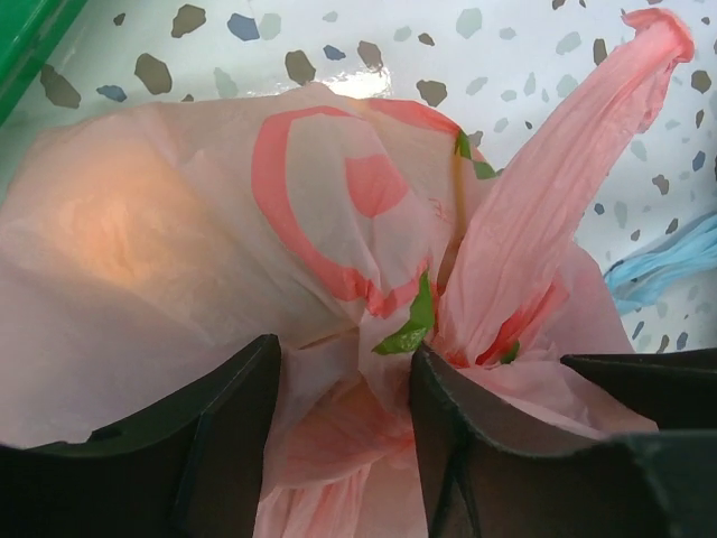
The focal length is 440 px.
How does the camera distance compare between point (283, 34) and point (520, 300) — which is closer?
point (520, 300)

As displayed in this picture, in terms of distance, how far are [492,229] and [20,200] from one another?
0.597ft

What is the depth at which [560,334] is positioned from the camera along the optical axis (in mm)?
186

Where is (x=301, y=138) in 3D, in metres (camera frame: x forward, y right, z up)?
(0.166, -0.024, 0.051)

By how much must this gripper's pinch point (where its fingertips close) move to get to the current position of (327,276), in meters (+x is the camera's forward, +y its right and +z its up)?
(0.007, -0.005, 0.023)

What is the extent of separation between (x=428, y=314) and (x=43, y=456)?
121 mm

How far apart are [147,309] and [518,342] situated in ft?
0.468

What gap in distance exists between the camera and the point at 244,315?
166 mm

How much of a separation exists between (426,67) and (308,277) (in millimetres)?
160

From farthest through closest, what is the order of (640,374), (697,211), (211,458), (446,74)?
(697,211)
(446,74)
(640,374)
(211,458)

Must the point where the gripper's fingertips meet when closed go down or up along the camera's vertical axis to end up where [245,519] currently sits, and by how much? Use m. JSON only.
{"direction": "down", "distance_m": 0.034}

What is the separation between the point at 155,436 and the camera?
0.224 ft

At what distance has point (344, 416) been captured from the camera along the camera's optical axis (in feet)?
0.515

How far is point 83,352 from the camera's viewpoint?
16.6cm

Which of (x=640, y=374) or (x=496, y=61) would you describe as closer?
(x=640, y=374)

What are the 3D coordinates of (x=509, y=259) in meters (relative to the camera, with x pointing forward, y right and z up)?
(0.159, 0.052, 0.005)

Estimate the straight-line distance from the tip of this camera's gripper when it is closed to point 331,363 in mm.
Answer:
13

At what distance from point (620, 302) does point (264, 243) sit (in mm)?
278

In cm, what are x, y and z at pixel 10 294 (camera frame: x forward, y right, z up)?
(16.3, -13.4, -0.8)

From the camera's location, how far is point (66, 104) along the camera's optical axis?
197mm

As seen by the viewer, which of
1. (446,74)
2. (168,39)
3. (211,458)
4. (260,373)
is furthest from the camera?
(446,74)

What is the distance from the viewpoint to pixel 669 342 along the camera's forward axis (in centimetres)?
35.5

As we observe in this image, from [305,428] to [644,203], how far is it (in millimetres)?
302

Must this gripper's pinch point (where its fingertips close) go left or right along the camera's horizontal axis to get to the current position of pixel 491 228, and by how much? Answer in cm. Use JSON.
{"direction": "right", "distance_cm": 5.3}

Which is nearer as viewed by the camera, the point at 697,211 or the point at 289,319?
the point at 289,319

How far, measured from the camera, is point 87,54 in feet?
0.644

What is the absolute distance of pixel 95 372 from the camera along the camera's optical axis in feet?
0.543
